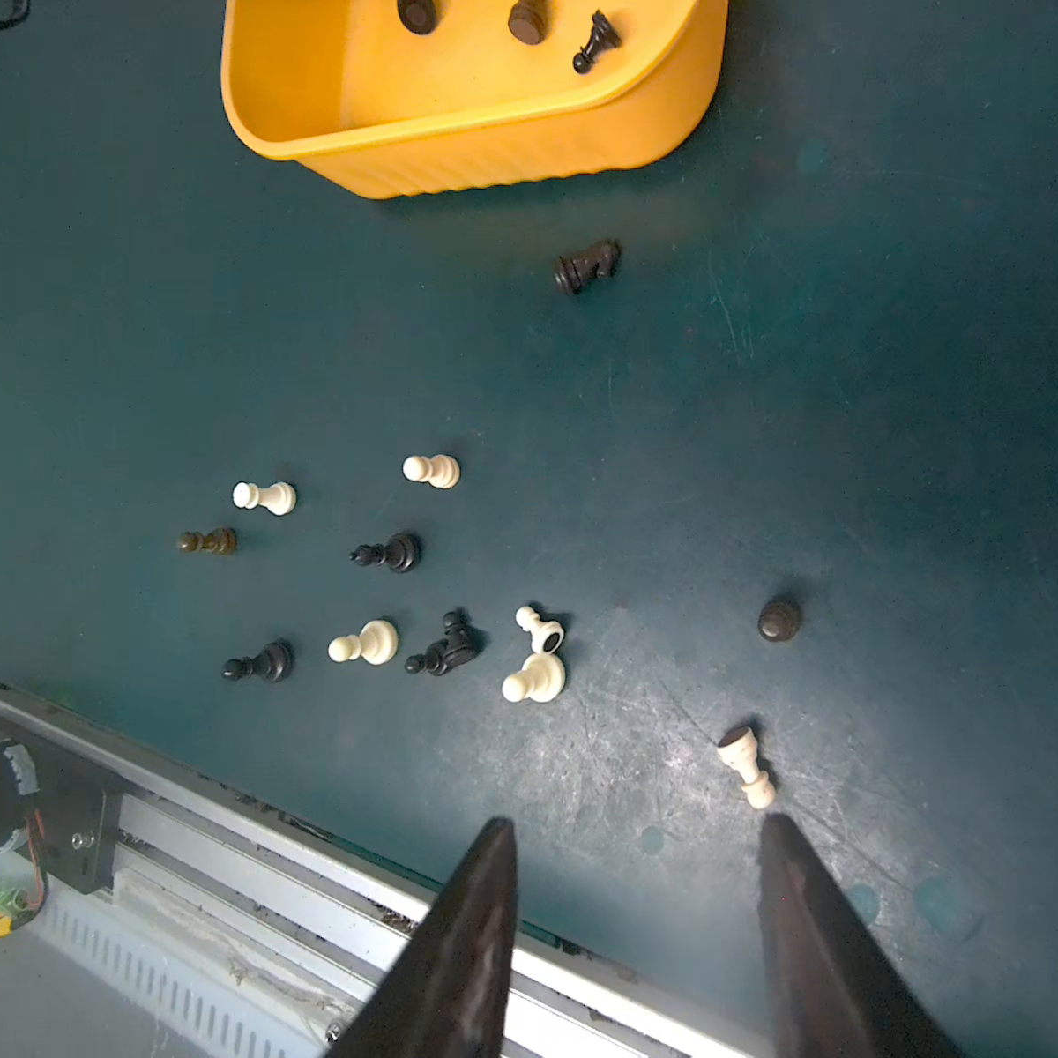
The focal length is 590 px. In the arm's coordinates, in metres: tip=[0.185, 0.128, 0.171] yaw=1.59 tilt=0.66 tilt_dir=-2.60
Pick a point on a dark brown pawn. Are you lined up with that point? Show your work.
Dark brown pawn: at (780, 618)
Where the gripper would land if lowered straight down: (763, 689)
Error right in the picture ≈ 0.011 m
Error up in the picture ≈ 0.029 m
Picture right, in the arm's axes = (cos(yaw), sin(yaw)) = (cos(1.59), sin(1.59)) = (-0.019, 1.000)
Picture up, in the arm's axes = (-sin(yaw), cos(yaw)) = (-1.000, -0.019)
Move = error right · picture right + error up · picture up = 0.011 · (-0.019, 1.000) + 0.029 · (-1.000, -0.019) = (-0.029, 0.010) m
Target = tip + move = (0.185, 0.128) + (-0.029, 0.010) = (0.156, 0.138) m
Distance to move = √((-0.029)² + 0.010²) = 0.031 m
Lined up (within 0.02 m)? 0.031 ≥ 0.02, so no
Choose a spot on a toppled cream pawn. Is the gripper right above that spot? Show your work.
Toppled cream pawn: at (741, 766)
Where the gripper would land if lowered straight down: (763, 689)
Error right in the picture ≈ -0.008 m
Error up in the picture ≈ -0.028 m
Picture right, in the arm's axes = (cos(yaw), sin(yaw)) = (cos(1.59), sin(1.59)) = (-0.019, 1.000)
Picture up, in the arm's axes = (-sin(yaw), cos(yaw)) = (-1.000, -0.019)
Move = error right · picture right + error up · picture up = -0.008 · (-0.019, 1.000) + (-0.028) · (-1.000, -0.019) = (0.028, -0.007) m
Target = tip + move = (0.185, 0.128) + (0.028, -0.007) = (0.213, 0.121) m
Distance to move = √(0.028² + (-0.007)²) = 0.029 m
Lined up (within 0.02 m)? 0.029 ≥ 0.02, so no
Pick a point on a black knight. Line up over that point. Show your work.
Black knight: at (584, 265)
Where the gripper would land if lowered straight down: (763, 689)
Error right in the picture ≈ -0.078 m
Error up in the picture ≈ 0.181 m
Picture right, in the arm's axes = (cos(yaw), sin(yaw)) = (cos(1.59), sin(1.59)) = (-0.019, 1.000)
Picture up, in the arm's axes = (-sin(yaw), cos(yaw)) = (-1.000, -0.019)
Move = error right · picture right + error up · picture up = -0.078 · (-0.019, 1.000) + 0.181 · (-1.000, -0.019) = (-0.180, -0.081) m
Target = tip + move = (0.185, 0.128) + (-0.180, -0.081) = (0.005, 0.047) m
Distance to move = √((-0.180)² + (-0.081)²) = 0.197 m
Lined up before the move (within 0.02 m)? 0.197 ≥ 0.02, so no
